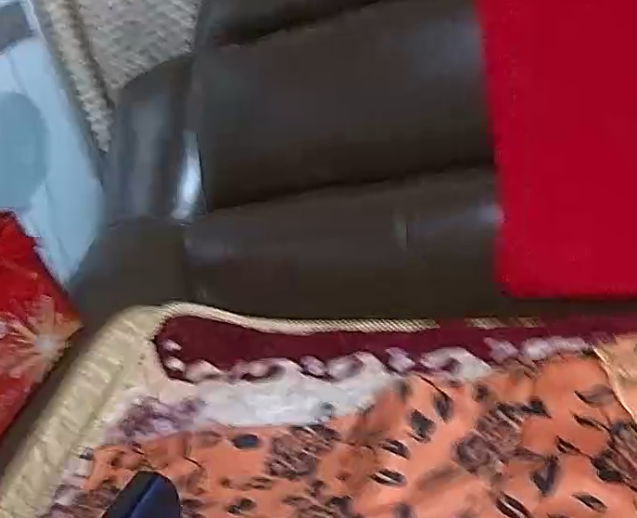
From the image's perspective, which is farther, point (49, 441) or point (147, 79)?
point (147, 79)

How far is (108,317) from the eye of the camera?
67.8cm

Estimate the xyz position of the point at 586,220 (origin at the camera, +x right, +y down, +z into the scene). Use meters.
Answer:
(0.232, -0.037, 0.458)

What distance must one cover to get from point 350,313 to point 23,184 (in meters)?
0.75

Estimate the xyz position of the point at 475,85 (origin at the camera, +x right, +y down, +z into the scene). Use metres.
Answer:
(0.151, -0.176, 0.537)

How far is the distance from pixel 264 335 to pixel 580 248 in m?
0.34

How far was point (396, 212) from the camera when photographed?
0.56m

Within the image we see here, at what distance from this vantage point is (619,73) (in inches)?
17.81

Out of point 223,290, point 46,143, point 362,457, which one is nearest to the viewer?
point 362,457

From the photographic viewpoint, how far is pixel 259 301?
24.85 inches

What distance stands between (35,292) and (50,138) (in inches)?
21.00

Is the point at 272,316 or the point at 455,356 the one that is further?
the point at 272,316

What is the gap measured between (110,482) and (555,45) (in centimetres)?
58.8

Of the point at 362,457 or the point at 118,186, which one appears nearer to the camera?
the point at 362,457

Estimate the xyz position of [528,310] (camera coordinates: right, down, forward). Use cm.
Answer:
(19.1, 4.6, 49.4)

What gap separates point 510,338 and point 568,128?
199 millimetres

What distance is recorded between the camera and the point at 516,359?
0.45m

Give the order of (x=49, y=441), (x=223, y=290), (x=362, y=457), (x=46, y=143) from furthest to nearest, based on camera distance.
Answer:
1. (x=46, y=143)
2. (x=223, y=290)
3. (x=49, y=441)
4. (x=362, y=457)

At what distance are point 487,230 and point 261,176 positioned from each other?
29.9 cm

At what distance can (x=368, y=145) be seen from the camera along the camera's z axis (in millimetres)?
610

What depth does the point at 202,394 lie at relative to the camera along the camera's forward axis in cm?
56.8

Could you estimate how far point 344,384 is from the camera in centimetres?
50.7

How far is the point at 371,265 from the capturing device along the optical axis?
55.9 centimetres
